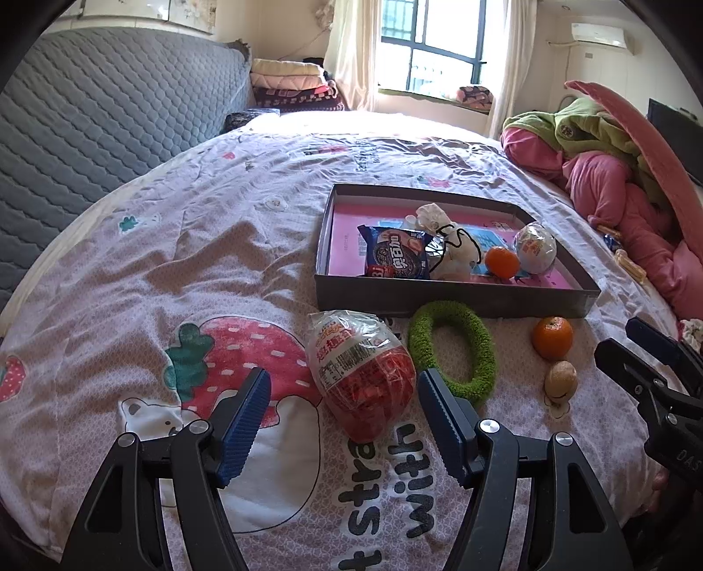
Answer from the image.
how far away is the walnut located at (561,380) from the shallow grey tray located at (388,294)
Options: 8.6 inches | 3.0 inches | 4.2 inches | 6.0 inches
6.0 inches
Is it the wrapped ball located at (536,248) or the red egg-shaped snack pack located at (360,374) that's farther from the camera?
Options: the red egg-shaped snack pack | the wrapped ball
the wrapped ball
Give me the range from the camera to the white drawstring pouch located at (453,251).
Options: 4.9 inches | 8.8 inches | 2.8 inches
8.8 inches
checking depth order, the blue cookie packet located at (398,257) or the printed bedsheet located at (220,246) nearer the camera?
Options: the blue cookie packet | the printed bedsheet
the blue cookie packet
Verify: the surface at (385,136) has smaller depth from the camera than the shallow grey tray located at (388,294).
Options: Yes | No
No
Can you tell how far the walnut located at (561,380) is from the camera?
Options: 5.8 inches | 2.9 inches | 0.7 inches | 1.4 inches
5.8 inches
